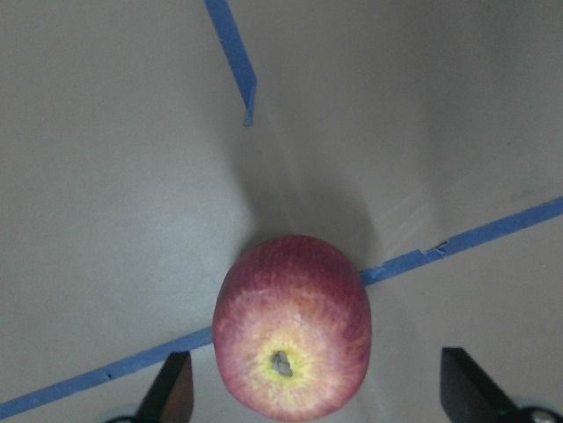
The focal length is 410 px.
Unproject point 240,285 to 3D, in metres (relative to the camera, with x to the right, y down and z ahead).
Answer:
(-0.018, 0.030, 0.168)

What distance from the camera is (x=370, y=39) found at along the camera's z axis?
195 mm

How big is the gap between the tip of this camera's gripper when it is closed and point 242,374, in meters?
0.029

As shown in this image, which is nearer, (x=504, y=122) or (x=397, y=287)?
(x=504, y=122)

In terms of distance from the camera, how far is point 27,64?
19.5 cm

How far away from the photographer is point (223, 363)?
16.7 cm

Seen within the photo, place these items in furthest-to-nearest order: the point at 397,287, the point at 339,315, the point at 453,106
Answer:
the point at 397,287, the point at 453,106, the point at 339,315

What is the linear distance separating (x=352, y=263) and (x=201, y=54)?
125 mm

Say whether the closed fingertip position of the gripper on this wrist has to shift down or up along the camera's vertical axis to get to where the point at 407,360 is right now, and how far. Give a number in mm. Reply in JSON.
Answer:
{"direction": "down", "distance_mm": 28}

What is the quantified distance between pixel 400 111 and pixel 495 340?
0.142 meters

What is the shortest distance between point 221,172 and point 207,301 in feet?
0.237

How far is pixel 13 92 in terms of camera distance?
19.8cm

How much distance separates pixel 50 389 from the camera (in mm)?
238

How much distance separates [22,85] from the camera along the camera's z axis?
0.197 m

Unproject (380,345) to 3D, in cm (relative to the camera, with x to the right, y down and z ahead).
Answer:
(5.5, 7.6, 23.3)

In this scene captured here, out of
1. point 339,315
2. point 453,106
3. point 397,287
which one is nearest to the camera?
point 339,315

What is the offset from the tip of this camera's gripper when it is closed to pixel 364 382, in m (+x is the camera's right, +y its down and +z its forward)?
(0.036, 0.042, 0.078)

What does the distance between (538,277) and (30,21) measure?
0.290 meters

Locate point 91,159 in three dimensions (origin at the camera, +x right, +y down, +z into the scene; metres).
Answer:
(-0.097, -0.026, 0.206)

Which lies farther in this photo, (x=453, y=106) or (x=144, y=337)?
(x=144, y=337)

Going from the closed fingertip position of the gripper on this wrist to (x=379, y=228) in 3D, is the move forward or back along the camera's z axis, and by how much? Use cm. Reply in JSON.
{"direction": "forward", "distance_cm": 5.6}

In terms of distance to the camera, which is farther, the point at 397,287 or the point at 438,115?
the point at 397,287

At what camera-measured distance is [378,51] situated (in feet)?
0.643

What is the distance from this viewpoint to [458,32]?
0.194 meters

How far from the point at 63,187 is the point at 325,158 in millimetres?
134

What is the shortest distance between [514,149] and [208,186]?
0.157 m

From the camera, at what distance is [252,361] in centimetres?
16.3
